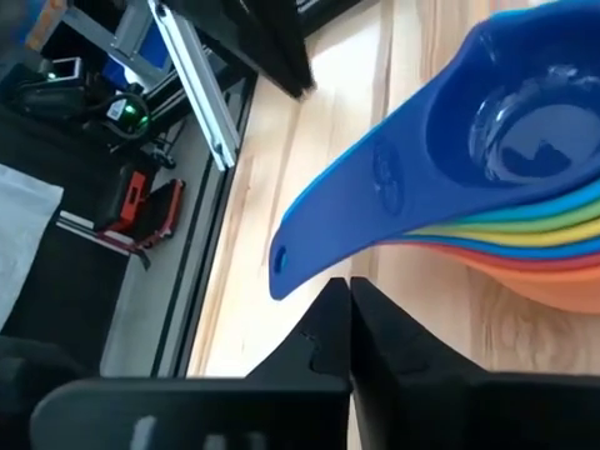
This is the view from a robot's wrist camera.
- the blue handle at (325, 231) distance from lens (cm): 13.4
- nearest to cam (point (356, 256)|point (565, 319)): point (565, 319)
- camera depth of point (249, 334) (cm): 23.2
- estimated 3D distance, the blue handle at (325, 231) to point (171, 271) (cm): 181.1
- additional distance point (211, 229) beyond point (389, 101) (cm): 7.8
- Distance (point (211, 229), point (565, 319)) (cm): 23.8
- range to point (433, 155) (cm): 11.0
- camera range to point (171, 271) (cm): 183.6
